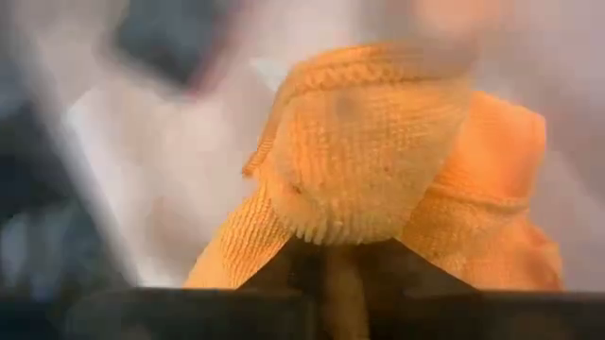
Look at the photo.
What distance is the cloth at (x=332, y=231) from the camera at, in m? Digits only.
0.077

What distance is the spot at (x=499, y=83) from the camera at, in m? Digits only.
0.144

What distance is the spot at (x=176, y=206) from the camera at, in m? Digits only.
0.191

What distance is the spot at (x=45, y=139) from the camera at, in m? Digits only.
0.214

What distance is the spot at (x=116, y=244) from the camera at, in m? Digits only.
0.202

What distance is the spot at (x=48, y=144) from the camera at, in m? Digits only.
0.214

